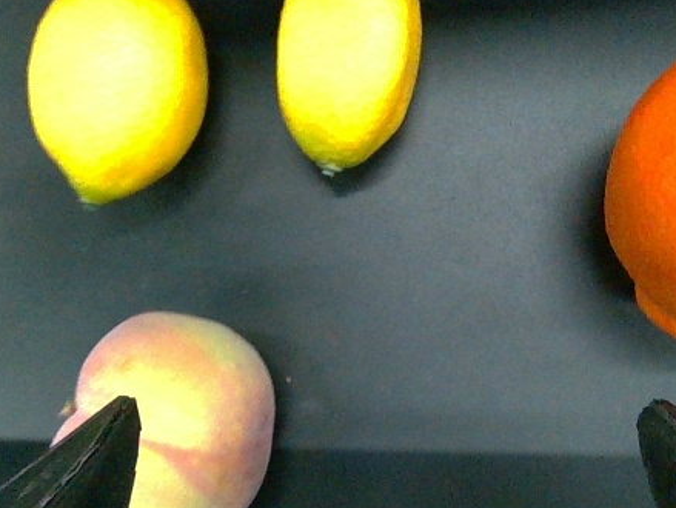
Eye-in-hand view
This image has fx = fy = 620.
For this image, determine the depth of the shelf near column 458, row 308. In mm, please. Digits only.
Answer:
246
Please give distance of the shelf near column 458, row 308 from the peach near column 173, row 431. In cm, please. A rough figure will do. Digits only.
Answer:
12
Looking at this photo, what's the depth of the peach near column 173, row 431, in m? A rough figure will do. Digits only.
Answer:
0.19
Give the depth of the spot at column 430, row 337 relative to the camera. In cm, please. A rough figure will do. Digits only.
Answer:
25
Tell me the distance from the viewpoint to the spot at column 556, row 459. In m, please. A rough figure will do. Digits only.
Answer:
0.23
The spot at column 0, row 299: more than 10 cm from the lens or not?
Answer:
yes
